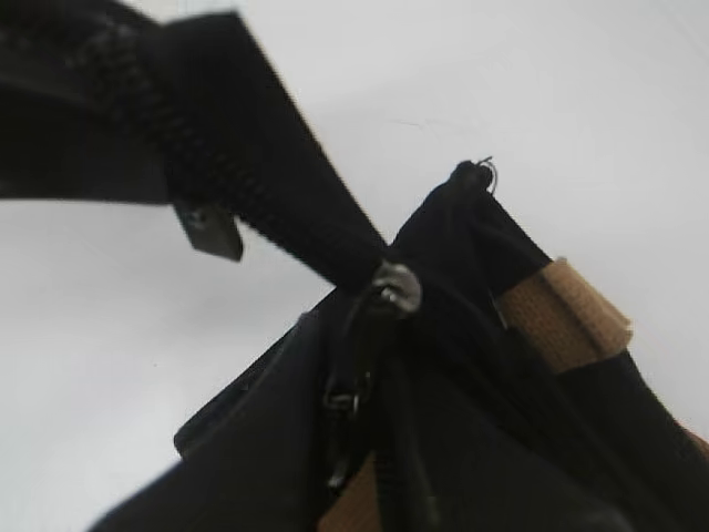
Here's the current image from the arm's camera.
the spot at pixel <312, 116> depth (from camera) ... 35.0 cm.
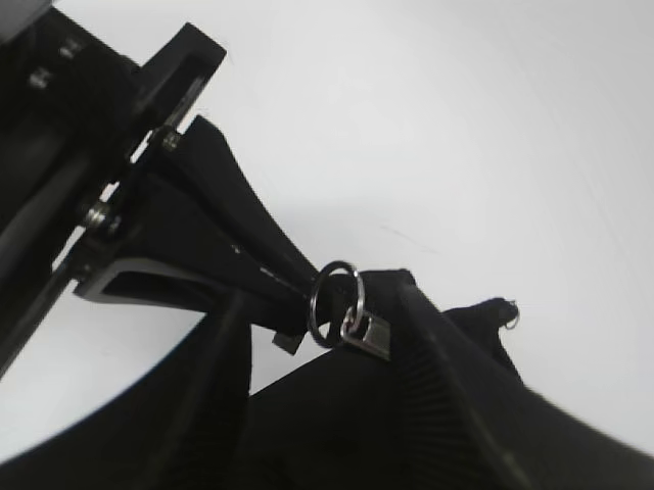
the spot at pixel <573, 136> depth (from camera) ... 51.4 cm.
